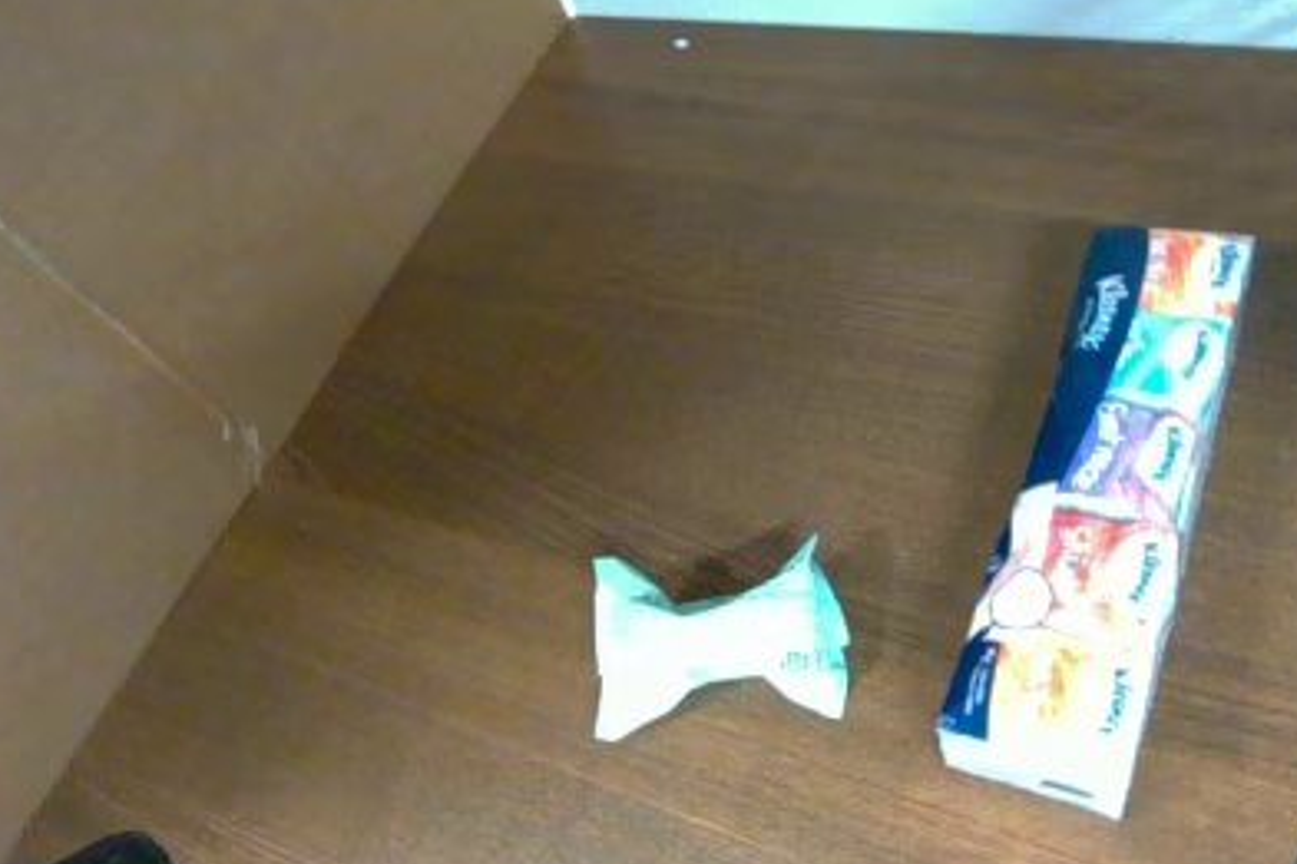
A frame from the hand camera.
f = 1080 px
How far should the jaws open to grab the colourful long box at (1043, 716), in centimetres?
~6.7 cm
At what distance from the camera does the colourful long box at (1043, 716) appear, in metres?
~0.405 m
